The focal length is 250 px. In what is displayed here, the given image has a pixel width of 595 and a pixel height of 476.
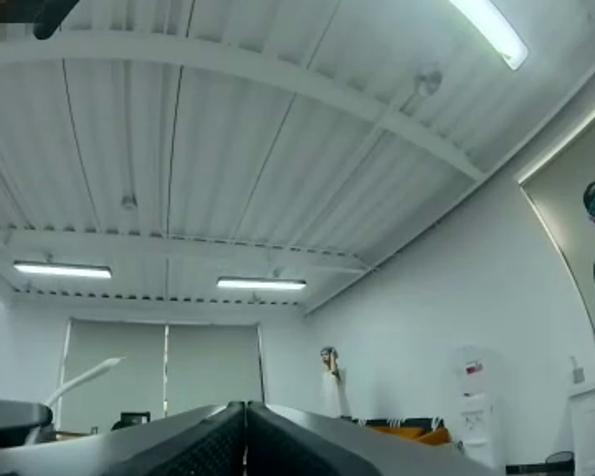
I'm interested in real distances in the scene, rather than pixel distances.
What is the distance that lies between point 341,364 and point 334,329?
603 mm

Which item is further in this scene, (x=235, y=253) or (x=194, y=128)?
(x=235, y=253)

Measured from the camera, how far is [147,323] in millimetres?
3659

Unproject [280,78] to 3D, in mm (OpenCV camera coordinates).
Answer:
(-68, -904, 1340)

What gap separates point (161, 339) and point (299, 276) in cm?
263.1

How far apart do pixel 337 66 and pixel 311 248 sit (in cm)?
212.5

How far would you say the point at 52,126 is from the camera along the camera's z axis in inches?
47.15

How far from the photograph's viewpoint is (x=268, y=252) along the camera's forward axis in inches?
117.98

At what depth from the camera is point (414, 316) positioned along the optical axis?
2947 mm

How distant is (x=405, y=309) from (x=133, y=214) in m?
3.323

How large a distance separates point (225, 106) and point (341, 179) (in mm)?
1193

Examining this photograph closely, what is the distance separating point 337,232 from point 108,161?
2454mm

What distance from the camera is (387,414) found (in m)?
2.859

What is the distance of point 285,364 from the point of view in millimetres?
4240

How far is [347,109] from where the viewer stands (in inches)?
62.24

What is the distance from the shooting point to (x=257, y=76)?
1302 millimetres

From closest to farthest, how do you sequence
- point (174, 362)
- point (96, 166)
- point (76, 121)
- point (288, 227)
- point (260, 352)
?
point (76, 121) < point (96, 166) < point (288, 227) < point (174, 362) < point (260, 352)

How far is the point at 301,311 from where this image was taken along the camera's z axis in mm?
4965

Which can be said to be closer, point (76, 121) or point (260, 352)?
point (76, 121)

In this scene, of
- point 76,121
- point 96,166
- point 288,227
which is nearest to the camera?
point 76,121

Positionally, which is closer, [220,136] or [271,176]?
[220,136]

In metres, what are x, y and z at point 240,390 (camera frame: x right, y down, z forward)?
(-0.921, 2.654, 3.754)

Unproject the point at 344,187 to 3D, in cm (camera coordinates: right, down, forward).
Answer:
(44.8, -47.8, 242.4)
